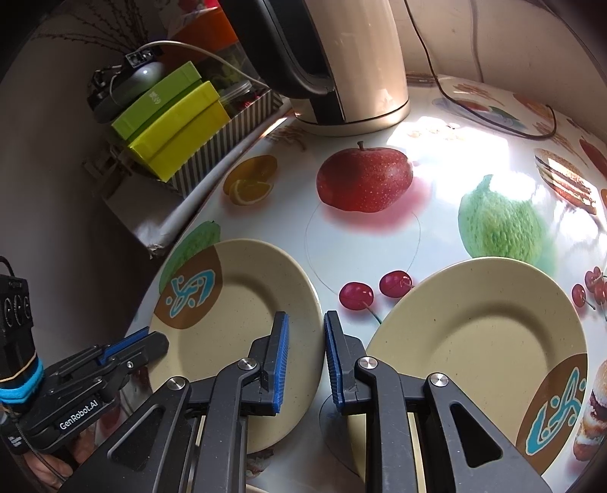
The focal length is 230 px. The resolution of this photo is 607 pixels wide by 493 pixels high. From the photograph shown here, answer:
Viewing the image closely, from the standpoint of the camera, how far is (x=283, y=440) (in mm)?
107

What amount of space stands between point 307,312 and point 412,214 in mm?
99

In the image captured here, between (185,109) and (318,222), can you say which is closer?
(318,222)

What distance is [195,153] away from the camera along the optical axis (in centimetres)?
25.7

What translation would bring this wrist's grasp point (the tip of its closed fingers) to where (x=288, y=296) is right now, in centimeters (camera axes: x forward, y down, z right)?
(0.3, -1.4, -0.9)

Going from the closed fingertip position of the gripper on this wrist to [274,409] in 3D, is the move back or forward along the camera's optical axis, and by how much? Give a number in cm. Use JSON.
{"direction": "back", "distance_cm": 6.5}

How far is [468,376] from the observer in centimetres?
8.5

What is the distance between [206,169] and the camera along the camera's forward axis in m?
0.281

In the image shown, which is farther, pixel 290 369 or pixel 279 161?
pixel 279 161

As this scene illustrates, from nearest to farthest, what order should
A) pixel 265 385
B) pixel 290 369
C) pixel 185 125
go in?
pixel 265 385
pixel 290 369
pixel 185 125

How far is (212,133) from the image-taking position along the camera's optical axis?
0.299m

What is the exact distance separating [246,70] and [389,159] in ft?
1.064

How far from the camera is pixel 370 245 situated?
0.492 feet

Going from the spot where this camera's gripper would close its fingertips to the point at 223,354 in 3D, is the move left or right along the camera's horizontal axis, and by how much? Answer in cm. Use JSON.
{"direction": "left", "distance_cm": 5.4}

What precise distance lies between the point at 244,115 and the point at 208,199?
145mm

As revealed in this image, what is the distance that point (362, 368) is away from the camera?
74mm

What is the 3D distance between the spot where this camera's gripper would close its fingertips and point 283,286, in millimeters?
25

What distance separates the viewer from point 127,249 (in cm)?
76.6

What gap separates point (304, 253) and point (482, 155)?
18.6 cm

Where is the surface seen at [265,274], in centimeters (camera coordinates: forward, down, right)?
(14.6, 1.0, -2.4)

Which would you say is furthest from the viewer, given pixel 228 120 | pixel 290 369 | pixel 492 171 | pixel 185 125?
pixel 228 120

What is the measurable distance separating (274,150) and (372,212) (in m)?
0.150

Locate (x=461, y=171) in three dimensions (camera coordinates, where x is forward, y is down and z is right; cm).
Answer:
(15.1, -7.1, 13.1)

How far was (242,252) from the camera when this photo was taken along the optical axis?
159 mm

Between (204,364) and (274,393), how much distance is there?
99mm

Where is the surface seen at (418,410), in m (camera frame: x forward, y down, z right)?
(0.061, 0.053, 0.040)
